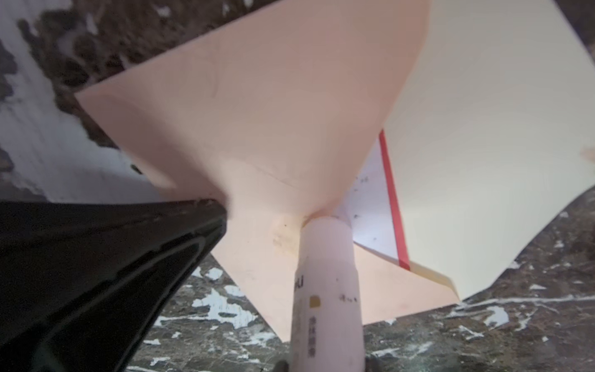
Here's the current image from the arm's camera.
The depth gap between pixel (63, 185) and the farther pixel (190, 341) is 7.3 cm.
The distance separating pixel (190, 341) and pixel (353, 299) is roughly 14.6 cm.
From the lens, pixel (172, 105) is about 9.7 cm away.
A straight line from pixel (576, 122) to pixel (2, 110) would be 19.8 cm long.
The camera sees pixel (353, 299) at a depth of 9.5 cm.
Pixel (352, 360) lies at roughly 8.1 cm from the camera.
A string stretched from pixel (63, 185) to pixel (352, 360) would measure 12.5 cm.
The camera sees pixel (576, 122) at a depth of 9.3 cm.
